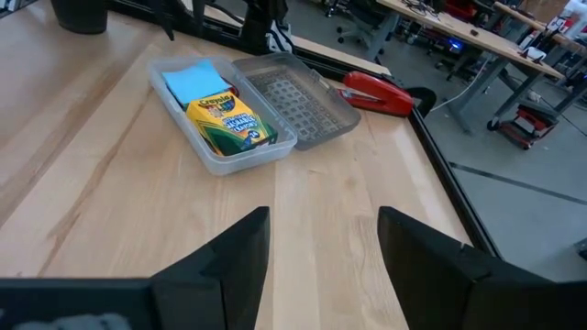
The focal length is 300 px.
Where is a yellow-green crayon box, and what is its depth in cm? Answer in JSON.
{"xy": [233, 128], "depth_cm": 36.5}
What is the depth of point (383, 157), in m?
0.509
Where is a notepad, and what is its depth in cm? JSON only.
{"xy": [194, 82], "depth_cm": 42.5}
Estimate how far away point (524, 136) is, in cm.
307.0
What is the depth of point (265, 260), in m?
0.095
